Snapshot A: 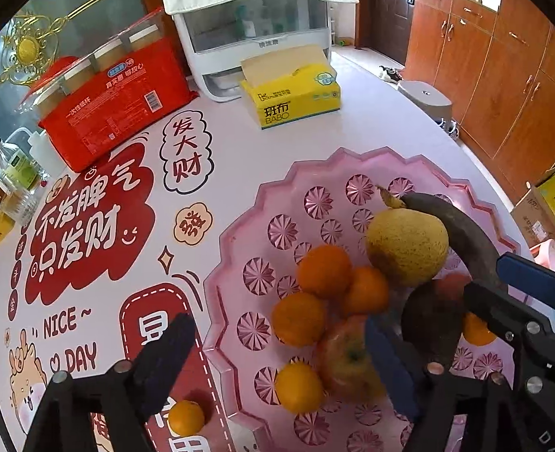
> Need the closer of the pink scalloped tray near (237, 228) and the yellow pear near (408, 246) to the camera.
The yellow pear.
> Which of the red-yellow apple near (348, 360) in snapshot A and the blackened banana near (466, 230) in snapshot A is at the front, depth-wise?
The red-yellow apple.
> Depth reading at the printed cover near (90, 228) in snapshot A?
29.8 cm.
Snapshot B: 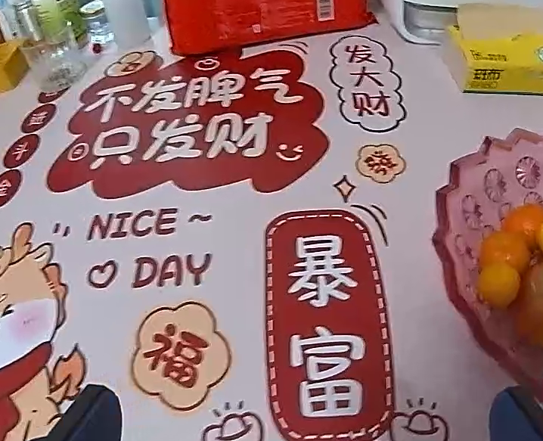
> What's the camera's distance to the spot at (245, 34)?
61.5 cm.
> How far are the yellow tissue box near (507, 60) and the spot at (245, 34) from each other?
34.9 cm.
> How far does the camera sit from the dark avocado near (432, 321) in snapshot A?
14.5 cm.
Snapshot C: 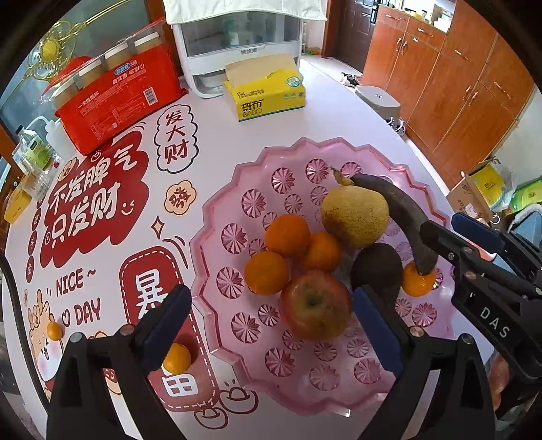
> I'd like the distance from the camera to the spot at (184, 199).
27.0 cm.
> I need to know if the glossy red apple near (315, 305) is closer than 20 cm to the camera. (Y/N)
Y.
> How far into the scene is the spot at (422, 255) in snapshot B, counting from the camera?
38.4 cm.
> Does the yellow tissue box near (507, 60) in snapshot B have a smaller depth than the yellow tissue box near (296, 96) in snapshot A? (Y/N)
N.
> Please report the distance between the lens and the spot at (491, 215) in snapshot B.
36.5 cm.
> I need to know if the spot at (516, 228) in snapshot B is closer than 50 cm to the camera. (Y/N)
Y.
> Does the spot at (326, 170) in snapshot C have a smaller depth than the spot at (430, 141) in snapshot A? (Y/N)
Y.
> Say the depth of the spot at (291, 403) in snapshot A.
11.7 cm.
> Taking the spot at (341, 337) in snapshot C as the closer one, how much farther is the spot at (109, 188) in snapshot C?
10.4 cm.
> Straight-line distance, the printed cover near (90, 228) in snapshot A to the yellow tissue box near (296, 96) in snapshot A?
36.2 cm.
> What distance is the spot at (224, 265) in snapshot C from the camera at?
18.3 cm.
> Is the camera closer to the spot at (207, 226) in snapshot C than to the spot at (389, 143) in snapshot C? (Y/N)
Y.
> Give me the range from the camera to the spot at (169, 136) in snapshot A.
37.9 cm.
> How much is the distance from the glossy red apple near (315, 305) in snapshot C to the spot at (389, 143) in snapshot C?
33.4 cm.
